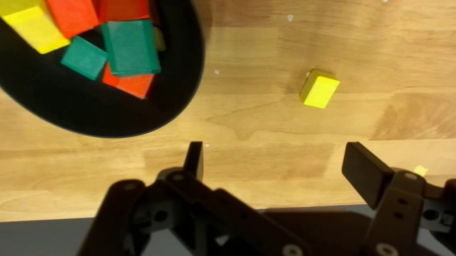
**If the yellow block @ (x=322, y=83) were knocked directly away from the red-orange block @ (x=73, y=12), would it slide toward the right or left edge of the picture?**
right

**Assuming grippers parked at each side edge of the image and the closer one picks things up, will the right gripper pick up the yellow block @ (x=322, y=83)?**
yes

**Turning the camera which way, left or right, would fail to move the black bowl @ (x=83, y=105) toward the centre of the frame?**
right

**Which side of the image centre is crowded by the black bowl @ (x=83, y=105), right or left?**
left

